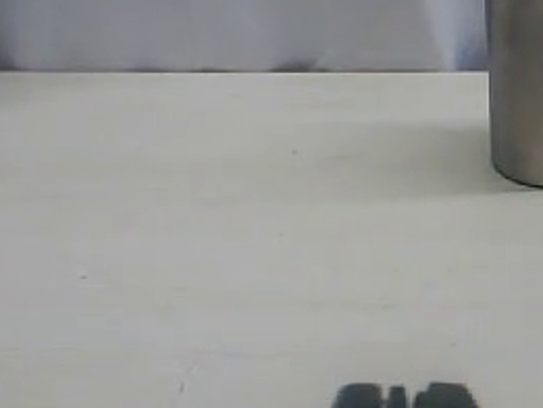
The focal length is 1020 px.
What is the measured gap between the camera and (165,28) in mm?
681

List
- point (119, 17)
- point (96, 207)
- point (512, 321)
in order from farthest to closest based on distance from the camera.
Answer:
point (119, 17) → point (96, 207) → point (512, 321)

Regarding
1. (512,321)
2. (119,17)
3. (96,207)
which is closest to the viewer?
(512,321)

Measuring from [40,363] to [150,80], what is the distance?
0.289m

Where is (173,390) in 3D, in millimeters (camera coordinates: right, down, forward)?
(-39, 75, 418)

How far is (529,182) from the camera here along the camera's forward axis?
53.9 centimetres

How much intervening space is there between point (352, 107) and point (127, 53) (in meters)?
0.158

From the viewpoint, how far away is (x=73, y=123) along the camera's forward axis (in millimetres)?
638

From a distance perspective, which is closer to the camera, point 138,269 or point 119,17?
point 138,269

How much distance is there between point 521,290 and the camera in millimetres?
458

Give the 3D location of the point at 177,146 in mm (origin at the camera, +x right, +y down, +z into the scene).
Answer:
(-53, -33, 605)

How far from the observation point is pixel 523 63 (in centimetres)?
50.2

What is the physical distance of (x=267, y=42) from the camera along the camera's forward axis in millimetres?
679

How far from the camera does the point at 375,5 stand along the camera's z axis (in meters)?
0.658

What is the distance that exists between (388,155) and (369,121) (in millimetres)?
44

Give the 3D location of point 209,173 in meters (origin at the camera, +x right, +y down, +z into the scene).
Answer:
(-0.034, -0.016, 0.573)

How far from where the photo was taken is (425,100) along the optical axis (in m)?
0.637

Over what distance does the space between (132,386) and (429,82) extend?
1.062 ft

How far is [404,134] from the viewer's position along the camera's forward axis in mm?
601

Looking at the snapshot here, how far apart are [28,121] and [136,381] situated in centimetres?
26.7

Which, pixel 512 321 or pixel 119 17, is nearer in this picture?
pixel 512 321

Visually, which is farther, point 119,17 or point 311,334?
point 119,17

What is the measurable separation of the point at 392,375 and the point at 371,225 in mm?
117
